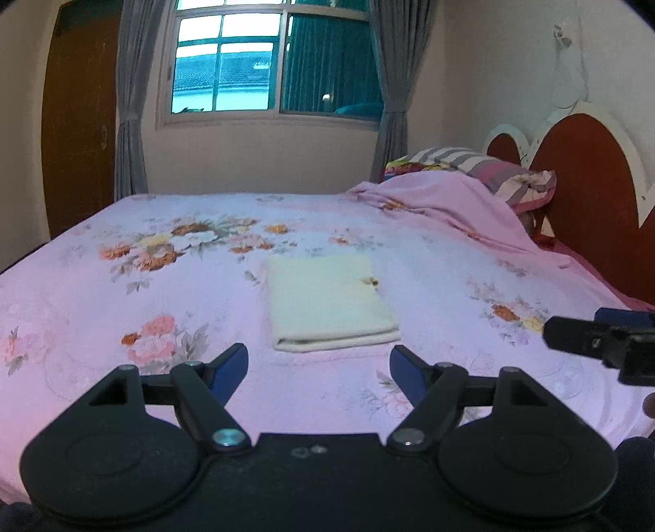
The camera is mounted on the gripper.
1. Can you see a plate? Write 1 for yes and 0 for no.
0
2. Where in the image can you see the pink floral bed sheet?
123,295
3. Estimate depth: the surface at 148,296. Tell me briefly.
Roughly 48 cm from the viewpoint.
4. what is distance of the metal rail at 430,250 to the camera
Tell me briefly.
I don't see the metal rail anywhere in the frame.
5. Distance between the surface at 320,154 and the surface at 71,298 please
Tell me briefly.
roughly 185 cm
